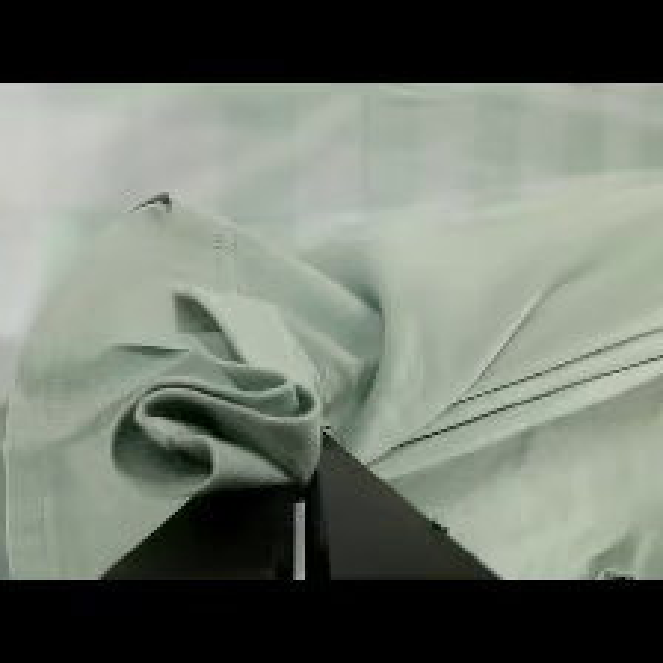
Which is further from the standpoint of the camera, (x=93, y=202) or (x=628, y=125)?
(x=628, y=125)

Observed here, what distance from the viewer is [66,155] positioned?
0.941 ft

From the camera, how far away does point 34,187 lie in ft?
0.922

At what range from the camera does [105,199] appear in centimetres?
29.6

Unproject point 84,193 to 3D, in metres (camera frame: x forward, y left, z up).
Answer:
(0.291, 0.092, 0.061)

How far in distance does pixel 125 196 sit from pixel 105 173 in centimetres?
1.3

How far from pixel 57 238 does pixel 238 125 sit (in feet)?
0.319

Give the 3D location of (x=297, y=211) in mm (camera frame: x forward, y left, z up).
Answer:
(343, 6, 63)

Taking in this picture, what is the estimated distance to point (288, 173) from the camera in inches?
13.37

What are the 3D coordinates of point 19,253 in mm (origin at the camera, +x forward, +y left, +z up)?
(279, 114, 35)

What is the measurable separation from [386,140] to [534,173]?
0.110 meters

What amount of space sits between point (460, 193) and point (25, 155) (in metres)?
0.228

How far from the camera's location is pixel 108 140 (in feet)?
0.968

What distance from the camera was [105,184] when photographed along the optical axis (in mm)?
296

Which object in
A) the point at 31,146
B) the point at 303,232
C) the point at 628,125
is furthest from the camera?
the point at 628,125

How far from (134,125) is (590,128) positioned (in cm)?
29.3

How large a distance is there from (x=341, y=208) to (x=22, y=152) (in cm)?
15.1

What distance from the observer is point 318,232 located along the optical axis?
0.351 m

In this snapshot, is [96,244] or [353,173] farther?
[353,173]

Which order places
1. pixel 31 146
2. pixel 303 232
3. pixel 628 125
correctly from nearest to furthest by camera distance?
1. pixel 31 146
2. pixel 303 232
3. pixel 628 125

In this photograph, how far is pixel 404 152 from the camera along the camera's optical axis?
0.374m

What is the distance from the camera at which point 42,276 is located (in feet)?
0.934

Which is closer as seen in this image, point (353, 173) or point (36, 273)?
point (36, 273)
